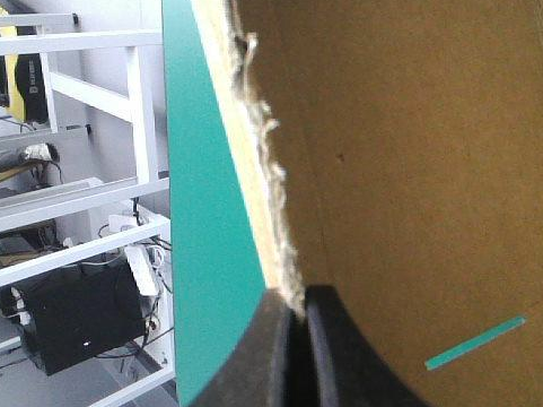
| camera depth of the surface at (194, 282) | 0.58m. |
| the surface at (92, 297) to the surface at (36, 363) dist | 0.31m. |
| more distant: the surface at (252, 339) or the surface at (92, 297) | The surface at (92, 297). |
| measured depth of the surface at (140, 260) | 2.22m. |
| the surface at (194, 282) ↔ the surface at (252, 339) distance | 0.50m. |
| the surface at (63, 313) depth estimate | 2.12m. |
